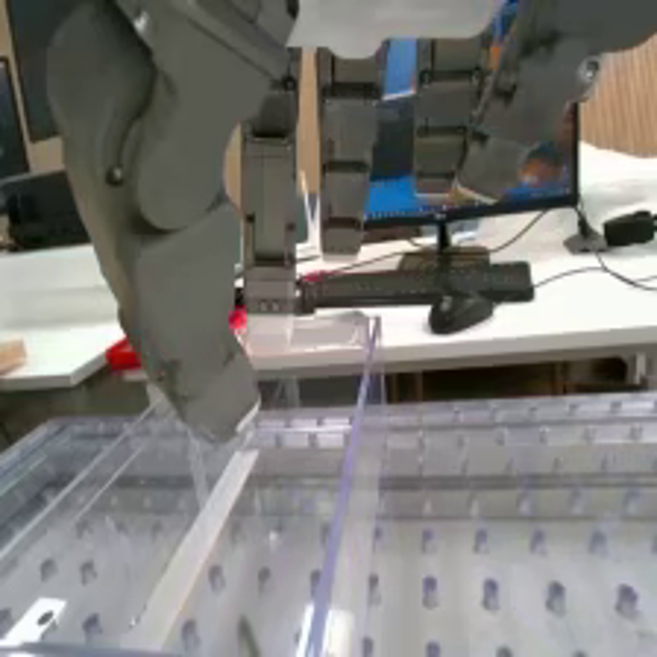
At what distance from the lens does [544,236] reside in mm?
1015

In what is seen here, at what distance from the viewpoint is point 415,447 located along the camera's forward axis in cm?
25.4

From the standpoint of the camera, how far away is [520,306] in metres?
0.632

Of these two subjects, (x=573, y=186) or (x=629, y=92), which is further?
(x=629, y=92)

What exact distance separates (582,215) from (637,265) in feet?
0.664

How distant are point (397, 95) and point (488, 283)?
399mm

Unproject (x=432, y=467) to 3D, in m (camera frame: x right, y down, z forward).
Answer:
(0.059, 0.062, 0.236)

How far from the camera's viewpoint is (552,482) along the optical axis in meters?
0.211

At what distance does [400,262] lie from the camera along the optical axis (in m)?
0.956

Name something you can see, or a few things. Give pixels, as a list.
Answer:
- clear container [356, 470]

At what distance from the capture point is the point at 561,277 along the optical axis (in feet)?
2.380

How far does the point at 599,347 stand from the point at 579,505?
415 mm

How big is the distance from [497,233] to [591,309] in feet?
1.721

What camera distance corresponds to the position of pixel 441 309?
1.937 ft

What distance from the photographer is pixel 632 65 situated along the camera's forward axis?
200.2cm

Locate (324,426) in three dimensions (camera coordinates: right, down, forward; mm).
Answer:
(-6, 53, 286)

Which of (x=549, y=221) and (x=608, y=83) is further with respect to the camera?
(x=608, y=83)

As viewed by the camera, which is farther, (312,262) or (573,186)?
(312,262)
